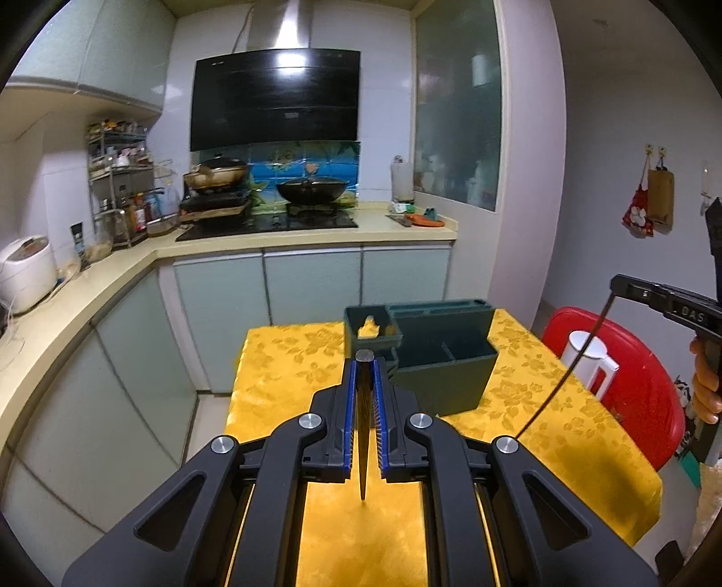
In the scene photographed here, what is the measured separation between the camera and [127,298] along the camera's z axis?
641 mm

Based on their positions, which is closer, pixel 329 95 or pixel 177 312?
pixel 177 312

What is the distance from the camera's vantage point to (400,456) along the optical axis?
6.2 cm

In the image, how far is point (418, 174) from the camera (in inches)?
54.55

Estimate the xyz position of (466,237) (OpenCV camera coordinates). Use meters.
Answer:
(0.412, -0.242, 1.011)

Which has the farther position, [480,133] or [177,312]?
[177,312]

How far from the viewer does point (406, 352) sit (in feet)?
1.207

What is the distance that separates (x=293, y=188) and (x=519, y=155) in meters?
0.839

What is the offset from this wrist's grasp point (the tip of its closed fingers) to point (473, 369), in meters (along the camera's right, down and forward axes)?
(0.154, 0.060, 0.219)

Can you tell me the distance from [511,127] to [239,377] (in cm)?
99.5

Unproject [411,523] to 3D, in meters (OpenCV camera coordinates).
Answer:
(0.059, 0.256, 0.240)

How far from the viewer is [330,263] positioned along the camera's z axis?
102.2 cm

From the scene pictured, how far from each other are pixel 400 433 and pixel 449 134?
4.190 feet

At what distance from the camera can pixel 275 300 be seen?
1.041m

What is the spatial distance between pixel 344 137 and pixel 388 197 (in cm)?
44.6

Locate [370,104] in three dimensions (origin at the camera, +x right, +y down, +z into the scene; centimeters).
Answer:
(5.4, -106.6, 125.0)

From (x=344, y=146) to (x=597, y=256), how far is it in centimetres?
193.1

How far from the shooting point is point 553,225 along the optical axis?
0.852 metres

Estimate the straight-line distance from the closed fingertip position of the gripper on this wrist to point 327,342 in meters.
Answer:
0.441

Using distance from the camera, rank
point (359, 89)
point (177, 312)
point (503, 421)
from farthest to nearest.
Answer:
point (359, 89) > point (177, 312) > point (503, 421)

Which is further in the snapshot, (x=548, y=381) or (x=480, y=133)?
(x=480, y=133)

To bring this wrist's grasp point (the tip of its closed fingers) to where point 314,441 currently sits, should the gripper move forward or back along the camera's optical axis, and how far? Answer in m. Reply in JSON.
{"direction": "back", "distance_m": 0.063}

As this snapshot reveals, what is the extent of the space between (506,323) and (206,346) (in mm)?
1126

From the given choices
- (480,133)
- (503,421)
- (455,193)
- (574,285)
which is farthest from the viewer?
(574,285)

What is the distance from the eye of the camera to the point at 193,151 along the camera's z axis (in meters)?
1.037

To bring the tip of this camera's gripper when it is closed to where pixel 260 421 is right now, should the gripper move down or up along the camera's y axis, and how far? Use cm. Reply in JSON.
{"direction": "down", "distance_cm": 14.8}

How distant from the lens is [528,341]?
0.568 metres
